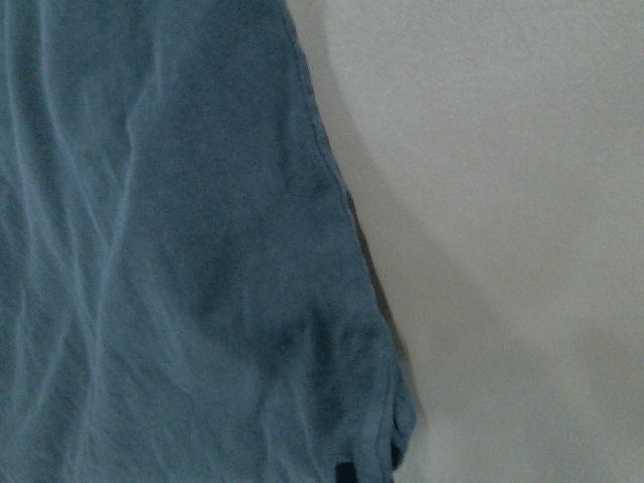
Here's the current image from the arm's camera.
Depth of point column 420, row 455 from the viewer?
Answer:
About 0.172 m from the camera.
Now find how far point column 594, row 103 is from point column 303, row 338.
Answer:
About 0.119 m.
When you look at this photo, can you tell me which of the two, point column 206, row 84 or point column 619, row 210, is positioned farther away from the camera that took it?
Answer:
That's point column 206, row 84.
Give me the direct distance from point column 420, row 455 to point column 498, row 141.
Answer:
About 0.116 m.
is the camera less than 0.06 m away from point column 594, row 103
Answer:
No
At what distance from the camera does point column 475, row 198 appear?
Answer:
Around 0.143 m.
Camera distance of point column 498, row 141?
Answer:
Looks like 0.137 m.
